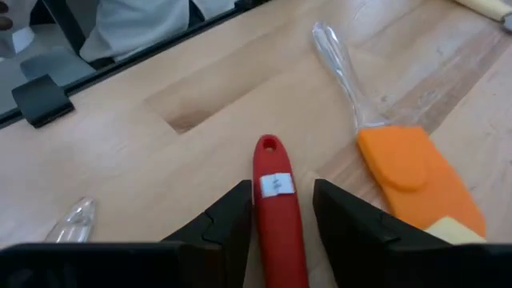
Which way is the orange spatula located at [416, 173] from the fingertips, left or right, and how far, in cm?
My estimate is 5.7 cm right.
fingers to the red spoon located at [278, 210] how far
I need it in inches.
Distance is 0.6 in.
